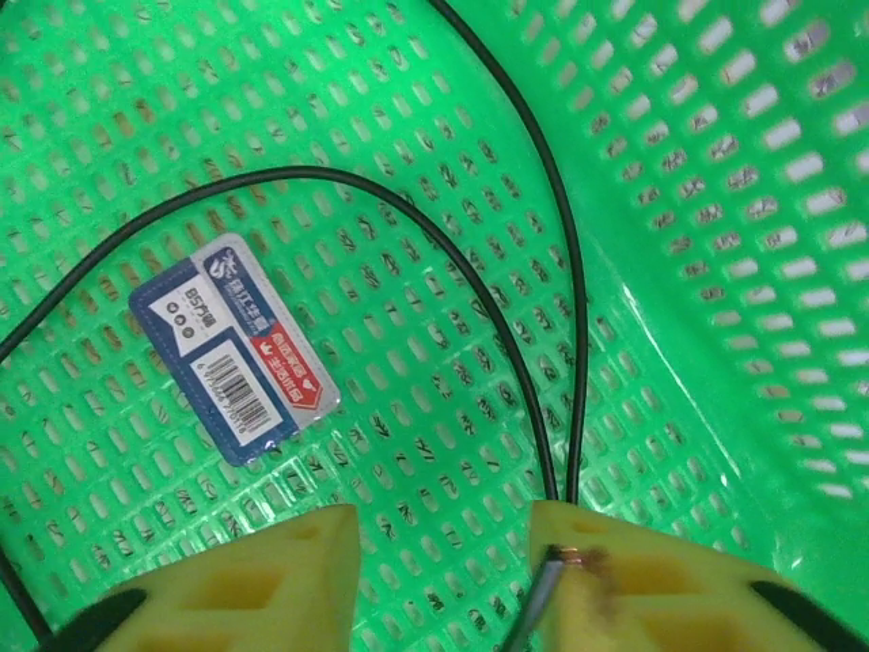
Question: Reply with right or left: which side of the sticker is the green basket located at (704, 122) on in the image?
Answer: Right

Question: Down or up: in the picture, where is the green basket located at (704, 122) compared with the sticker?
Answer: Up

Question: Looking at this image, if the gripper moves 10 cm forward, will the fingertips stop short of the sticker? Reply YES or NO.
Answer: NO

